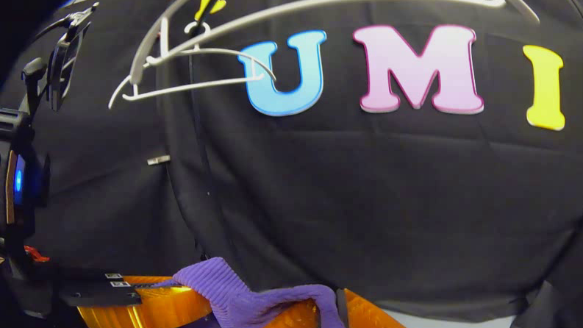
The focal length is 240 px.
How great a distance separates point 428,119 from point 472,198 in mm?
316

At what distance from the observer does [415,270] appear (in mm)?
720

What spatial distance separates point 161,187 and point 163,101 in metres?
0.49

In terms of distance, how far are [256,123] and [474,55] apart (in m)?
0.78

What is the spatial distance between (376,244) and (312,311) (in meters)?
0.76

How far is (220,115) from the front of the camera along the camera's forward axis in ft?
2.99

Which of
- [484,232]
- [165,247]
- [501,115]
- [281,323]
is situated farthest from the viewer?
[165,247]

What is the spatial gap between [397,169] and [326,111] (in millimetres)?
303

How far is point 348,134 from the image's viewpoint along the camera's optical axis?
717 mm

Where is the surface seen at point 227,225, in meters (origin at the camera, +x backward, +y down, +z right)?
(-1.091, 0.329, -0.320)

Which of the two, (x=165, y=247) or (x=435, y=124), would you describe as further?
(x=165, y=247)

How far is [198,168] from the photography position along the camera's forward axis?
1019 mm

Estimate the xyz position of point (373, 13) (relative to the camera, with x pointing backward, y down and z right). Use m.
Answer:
(-0.540, -0.518, 0.214)

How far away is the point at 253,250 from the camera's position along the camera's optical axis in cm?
112.1

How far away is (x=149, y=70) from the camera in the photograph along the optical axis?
35.46 inches

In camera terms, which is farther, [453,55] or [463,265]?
[463,265]

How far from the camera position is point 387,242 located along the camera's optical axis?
2.443ft

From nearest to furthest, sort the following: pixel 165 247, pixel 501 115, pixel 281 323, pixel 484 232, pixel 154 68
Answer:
pixel 281 323
pixel 501 115
pixel 484 232
pixel 154 68
pixel 165 247

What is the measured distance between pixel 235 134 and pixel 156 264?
3.299 ft

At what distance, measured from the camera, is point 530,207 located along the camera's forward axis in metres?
0.46

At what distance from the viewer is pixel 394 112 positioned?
2.044ft

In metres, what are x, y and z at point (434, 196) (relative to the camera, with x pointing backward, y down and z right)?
(-0.624, 0.108, 0.435)

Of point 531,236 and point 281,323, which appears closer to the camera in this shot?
point 281,323
